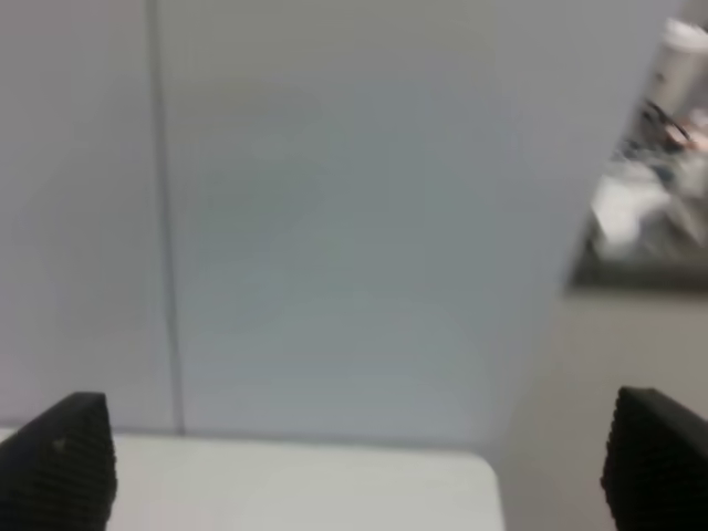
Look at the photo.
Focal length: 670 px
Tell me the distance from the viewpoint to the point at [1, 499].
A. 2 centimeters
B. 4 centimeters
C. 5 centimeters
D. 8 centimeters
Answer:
D
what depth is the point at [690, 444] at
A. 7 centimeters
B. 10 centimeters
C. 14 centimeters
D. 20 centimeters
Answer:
B
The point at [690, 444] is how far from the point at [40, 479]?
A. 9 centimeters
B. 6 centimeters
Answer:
A
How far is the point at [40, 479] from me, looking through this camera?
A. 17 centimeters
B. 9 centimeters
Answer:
B
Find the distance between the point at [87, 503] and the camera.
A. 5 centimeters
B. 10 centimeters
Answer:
B
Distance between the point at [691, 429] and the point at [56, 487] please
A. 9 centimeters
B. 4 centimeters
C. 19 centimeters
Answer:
A
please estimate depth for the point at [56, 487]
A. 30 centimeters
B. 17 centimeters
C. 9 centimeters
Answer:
C
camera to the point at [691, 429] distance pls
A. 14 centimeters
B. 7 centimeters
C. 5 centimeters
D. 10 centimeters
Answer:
D
